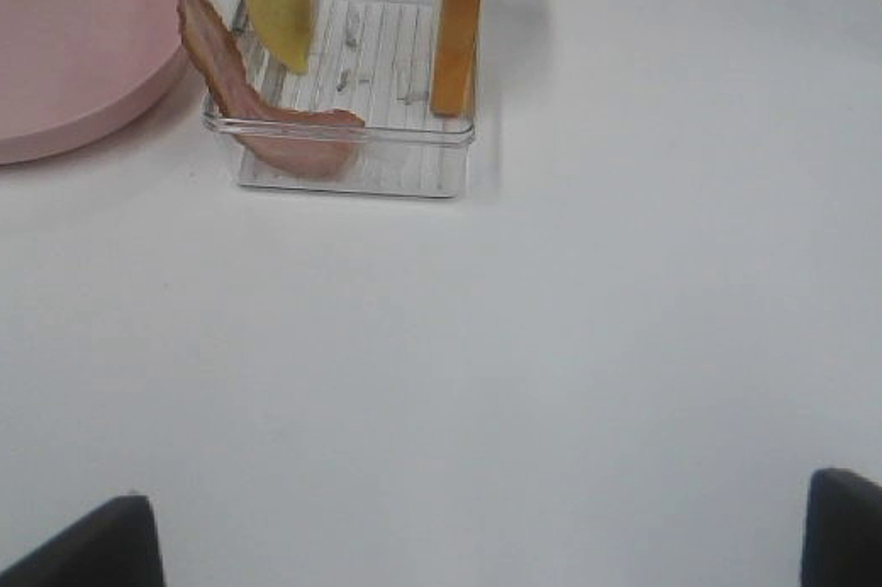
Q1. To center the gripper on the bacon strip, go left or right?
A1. left

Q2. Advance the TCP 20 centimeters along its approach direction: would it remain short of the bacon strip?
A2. yes

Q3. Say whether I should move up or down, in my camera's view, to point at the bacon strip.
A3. up

